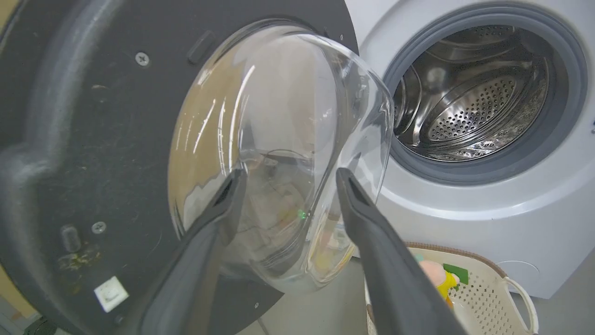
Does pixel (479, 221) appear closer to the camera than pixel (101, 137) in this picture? no
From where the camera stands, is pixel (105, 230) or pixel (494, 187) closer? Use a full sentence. Pixel (105, 230) and pixel (494, 187) differ in depth, and the closer of them is pixel (105, 230).
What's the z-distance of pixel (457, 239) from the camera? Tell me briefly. Judging by eye, pixel (457, 239) is 53 centimetres from the camera.
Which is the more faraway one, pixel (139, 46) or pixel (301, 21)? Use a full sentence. When pixel (139, 46) and pixel (301, 21) are compared by camera distance, the farther is pixel (301, 21).
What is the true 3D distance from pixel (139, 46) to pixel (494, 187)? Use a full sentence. Measured point to point, pixel (139, 46) and pixel (494, 187) are 63 centimetres apart.
